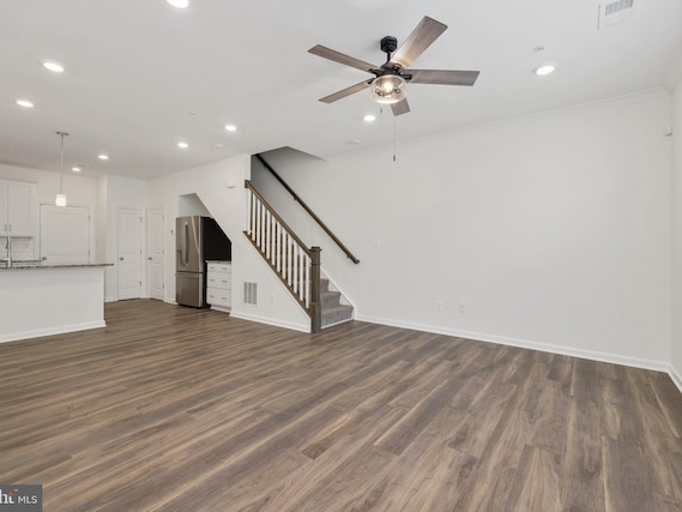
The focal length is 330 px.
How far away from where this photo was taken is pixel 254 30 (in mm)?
2510

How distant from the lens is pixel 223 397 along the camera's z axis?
2.74 m

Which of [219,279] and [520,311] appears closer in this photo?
[520,311]

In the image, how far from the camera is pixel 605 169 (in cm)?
364

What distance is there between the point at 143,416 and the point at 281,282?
3015 millimetres

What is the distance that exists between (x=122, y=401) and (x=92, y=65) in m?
2.91

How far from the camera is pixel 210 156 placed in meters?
6.03

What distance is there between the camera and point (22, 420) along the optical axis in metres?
2.36

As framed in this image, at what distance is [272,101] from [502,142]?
9.55 feet

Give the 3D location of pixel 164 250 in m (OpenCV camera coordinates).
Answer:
(-4.04, -0.14, 7.68)

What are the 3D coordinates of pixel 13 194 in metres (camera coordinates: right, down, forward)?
(-6.16, -1.15, 6.32)

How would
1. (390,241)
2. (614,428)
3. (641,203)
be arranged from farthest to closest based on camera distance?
1. (390,241)
2. (641,203)
3. (614,428)

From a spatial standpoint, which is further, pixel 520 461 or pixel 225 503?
pixel 520 461

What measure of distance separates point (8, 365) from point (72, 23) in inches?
131

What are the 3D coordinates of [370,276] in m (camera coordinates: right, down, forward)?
(0.50, 0.34, 5.56)

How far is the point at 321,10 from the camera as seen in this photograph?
229cm

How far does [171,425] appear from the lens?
2.31 m

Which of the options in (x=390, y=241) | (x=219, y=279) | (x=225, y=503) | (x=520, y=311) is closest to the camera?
(x=225, y=503)

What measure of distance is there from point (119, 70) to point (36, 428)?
2980mm

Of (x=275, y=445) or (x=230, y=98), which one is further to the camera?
(x=230, y=98)

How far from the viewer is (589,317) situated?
374cm

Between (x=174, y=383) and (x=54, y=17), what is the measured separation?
2955mm

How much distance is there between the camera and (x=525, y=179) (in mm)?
4139
